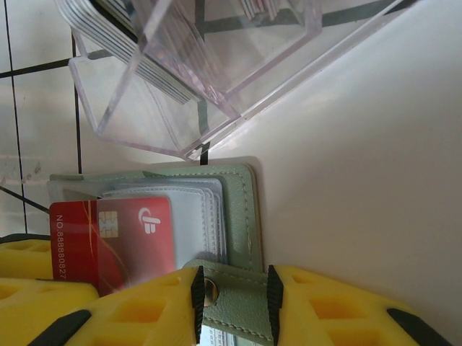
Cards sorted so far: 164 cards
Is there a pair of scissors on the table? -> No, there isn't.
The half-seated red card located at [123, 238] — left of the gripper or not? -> Yes.
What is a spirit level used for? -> A spirit level is used to check whether a surface is perfectly horizontal or vertical.
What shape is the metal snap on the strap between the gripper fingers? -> The snap is round.
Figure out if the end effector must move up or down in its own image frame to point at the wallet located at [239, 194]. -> up
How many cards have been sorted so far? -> So far, 164 cards have been sorted.
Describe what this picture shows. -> Yellow gripper fingers reach over a pale green card wallet holding a red card, with a clear plastic holder full of cards nearby on a white surface with black lines.
